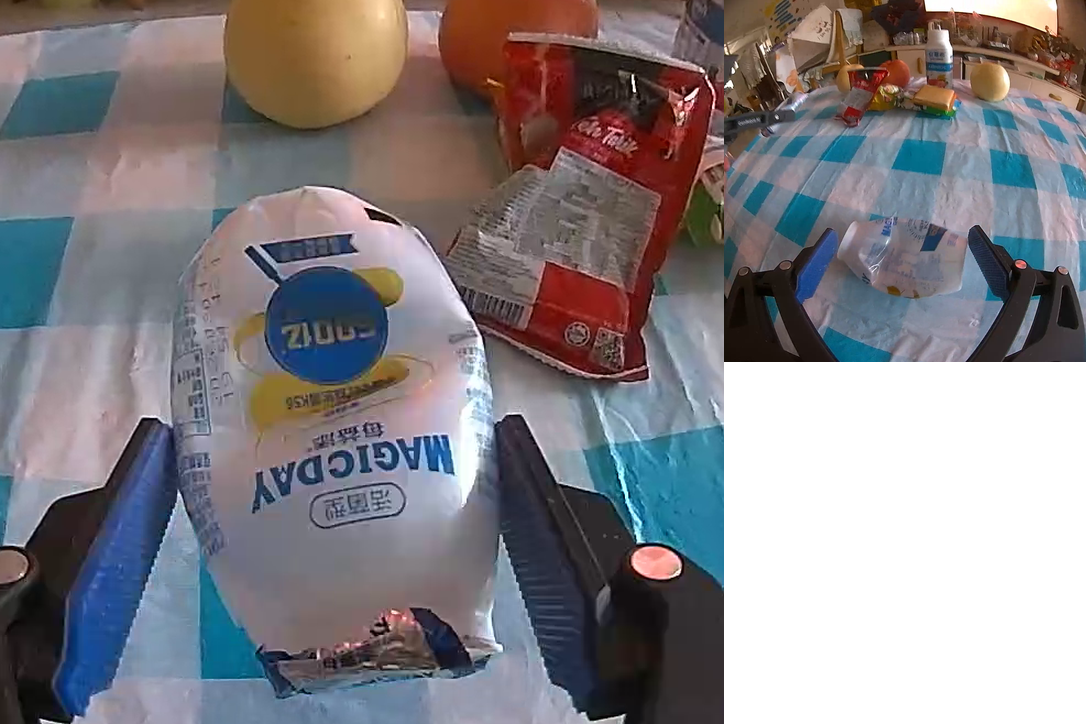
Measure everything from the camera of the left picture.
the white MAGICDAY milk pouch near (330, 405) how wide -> 0.054 meters
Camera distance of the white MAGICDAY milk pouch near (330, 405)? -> 0.112 meters
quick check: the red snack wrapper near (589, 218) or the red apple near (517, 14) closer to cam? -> the red snack wrapper
